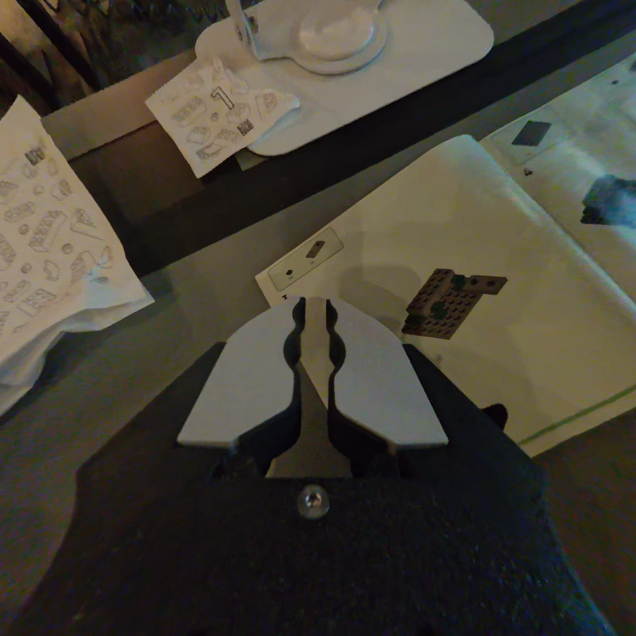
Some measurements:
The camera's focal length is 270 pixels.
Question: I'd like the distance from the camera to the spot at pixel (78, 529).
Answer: 0.048 meters.

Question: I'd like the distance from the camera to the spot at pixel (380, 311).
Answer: 0.166 meters.

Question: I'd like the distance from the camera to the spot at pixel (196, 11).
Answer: 1.312 meters.

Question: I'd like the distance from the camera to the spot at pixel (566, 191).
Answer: 0.181 meters.

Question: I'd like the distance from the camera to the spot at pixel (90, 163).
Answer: 0.230 meters.

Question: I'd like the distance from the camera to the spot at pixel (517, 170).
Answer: 0.188 meters.

